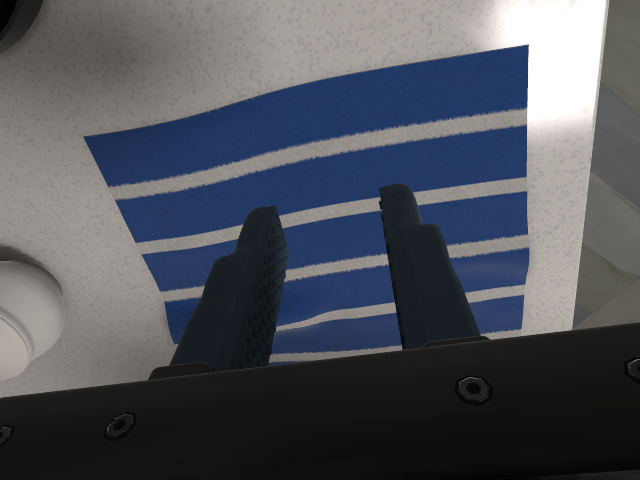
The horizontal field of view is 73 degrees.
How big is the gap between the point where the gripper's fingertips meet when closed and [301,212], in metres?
0.173

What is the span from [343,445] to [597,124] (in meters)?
1.386

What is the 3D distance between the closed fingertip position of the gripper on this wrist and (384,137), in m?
0.157

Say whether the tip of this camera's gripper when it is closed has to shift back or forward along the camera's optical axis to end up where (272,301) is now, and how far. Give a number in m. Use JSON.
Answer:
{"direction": "back", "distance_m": 0.026}

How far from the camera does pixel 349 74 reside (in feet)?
0.891

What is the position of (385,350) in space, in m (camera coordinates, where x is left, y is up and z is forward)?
(-0.059, -0.100, 0.394)

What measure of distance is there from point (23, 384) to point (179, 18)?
39.8 centimetres

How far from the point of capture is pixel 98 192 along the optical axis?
32.5 cm

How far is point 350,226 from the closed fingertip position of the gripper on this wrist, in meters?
0.177

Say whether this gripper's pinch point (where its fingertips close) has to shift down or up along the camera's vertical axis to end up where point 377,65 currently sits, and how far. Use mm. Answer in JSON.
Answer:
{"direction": "up", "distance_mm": 101}

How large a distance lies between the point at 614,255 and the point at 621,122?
0.441 m

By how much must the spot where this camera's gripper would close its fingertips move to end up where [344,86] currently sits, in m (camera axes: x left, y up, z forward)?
(-0.011, 0.090, 0.123)

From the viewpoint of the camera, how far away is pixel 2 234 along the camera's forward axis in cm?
34.8

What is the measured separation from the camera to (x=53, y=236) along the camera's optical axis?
1.139ft

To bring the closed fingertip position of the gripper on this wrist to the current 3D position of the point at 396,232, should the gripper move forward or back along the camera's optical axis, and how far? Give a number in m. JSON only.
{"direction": "back", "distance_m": 0.034}

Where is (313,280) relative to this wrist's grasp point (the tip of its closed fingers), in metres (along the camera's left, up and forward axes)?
(0.010, -0.040, 0.204)

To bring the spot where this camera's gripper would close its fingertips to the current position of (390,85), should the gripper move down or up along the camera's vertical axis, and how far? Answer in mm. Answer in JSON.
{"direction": "up", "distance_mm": 90}

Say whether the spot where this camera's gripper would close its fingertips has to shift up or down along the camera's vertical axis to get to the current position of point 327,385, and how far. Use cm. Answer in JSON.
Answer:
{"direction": "down", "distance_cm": 2.8}

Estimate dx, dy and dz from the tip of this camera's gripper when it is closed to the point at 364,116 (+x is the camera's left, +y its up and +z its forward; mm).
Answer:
(-25, 74, 133)

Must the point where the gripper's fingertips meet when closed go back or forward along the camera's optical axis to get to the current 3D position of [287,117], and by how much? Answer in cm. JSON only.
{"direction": "forward", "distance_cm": 13.5}
